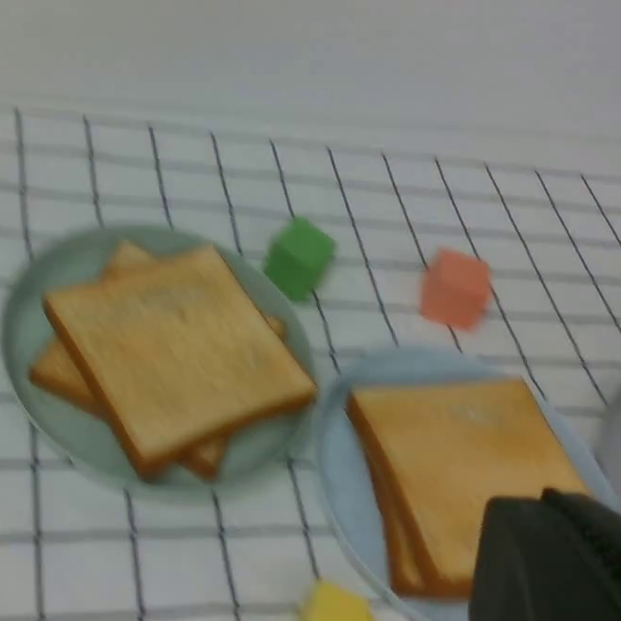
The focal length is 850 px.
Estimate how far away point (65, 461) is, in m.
0.46
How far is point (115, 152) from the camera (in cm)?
63.8
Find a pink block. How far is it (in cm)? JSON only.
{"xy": [456, 287], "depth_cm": 58.1}
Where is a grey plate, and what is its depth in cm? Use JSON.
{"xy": [68, 264], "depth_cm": 55.3}
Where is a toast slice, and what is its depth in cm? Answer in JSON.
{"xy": [189, 369], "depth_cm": 48.1}
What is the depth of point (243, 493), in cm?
47.6
